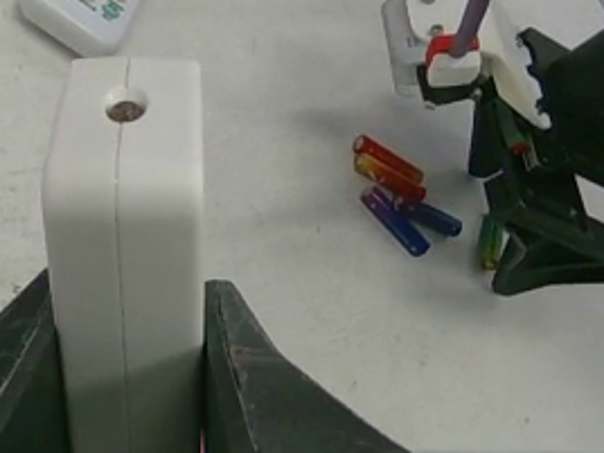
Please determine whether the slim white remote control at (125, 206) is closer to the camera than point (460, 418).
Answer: Yes
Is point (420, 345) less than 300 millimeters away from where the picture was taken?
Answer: No
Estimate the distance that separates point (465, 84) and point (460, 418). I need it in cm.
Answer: 16.3 centimeters
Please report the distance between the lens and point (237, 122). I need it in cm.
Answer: 43.6 centimeters
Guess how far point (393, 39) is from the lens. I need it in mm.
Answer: 385 millimeters
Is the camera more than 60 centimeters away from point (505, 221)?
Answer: No
